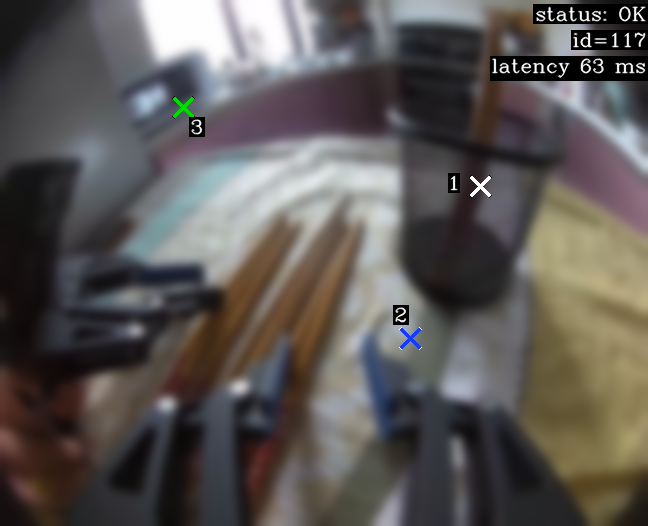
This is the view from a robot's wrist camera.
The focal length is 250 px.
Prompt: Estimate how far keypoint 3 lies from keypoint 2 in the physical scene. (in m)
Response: Straight line: 0.999m.

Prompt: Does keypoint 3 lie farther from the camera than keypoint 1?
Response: yes

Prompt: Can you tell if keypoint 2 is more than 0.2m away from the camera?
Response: no

